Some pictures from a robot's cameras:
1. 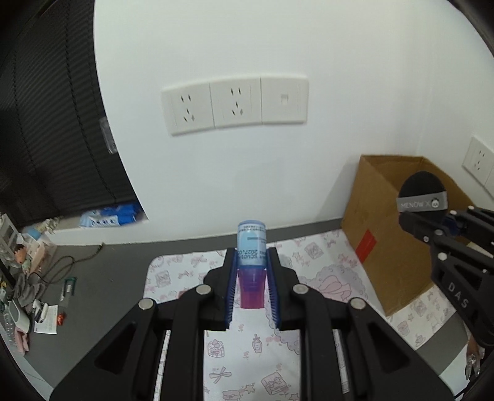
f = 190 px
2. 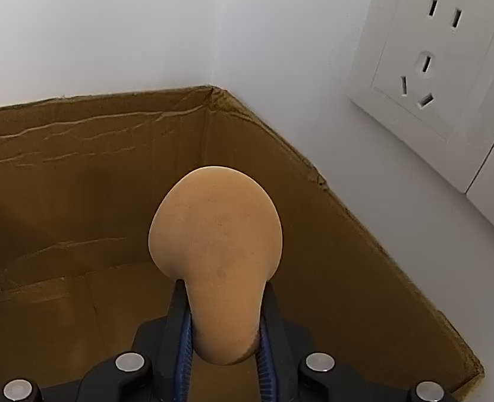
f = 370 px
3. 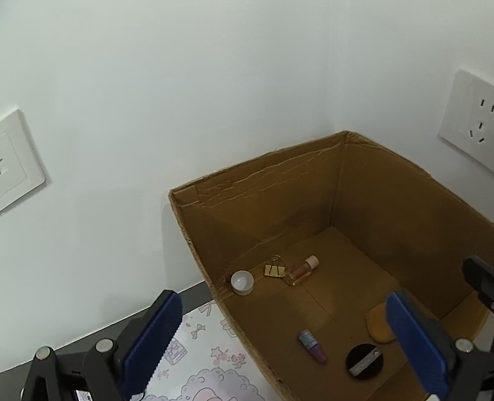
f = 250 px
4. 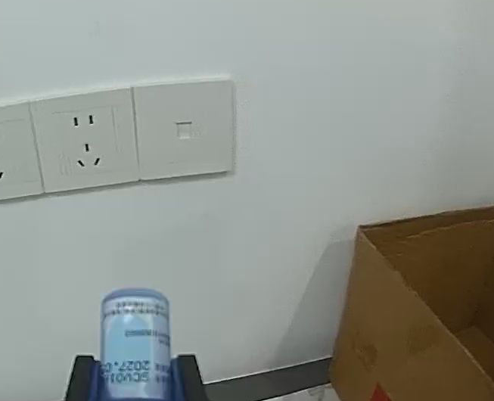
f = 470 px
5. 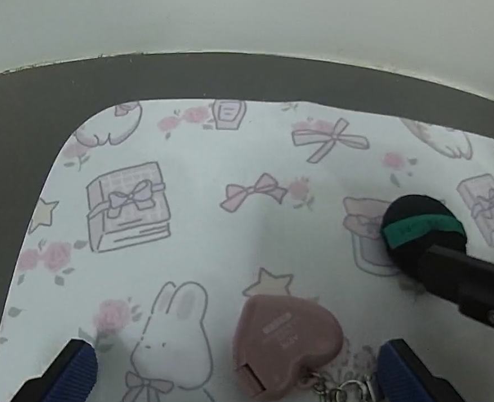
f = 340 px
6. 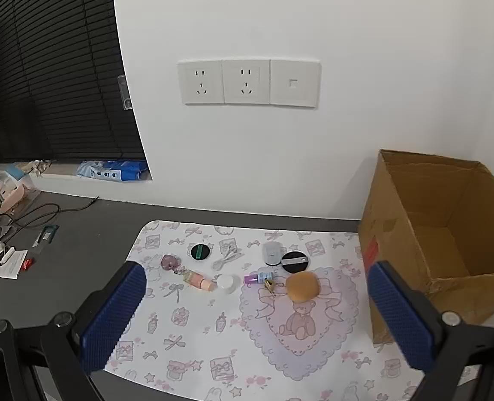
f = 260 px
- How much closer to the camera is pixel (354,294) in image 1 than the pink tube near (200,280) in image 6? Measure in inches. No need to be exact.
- 7 inches
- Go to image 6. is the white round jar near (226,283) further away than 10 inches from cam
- yes
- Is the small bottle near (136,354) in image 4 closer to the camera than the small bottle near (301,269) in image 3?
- yes
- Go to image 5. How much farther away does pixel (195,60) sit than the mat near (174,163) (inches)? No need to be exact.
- 2 inches
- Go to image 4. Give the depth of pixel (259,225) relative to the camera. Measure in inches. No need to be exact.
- 19 inches
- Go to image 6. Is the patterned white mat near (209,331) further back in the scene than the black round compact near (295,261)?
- no
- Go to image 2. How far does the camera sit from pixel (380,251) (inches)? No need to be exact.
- 7 inches
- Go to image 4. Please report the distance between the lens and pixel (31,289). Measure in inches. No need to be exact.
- 16 inches
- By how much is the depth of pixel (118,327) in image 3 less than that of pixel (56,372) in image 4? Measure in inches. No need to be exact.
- 4 inches
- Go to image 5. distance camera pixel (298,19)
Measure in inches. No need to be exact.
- 8 inches
